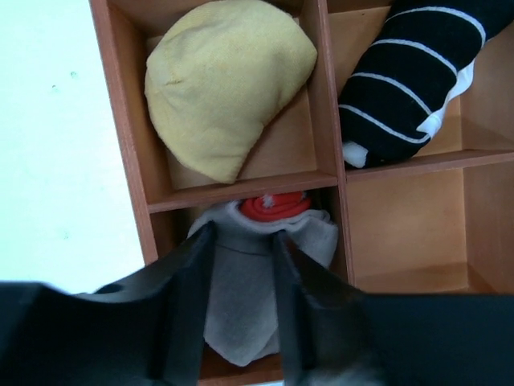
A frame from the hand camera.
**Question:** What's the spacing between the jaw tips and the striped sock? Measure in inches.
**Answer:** around 4.0 inches

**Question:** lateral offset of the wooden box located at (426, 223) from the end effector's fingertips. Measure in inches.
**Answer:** right by 4.1 inches

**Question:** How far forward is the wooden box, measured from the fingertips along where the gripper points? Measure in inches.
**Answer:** around 0.9 inches

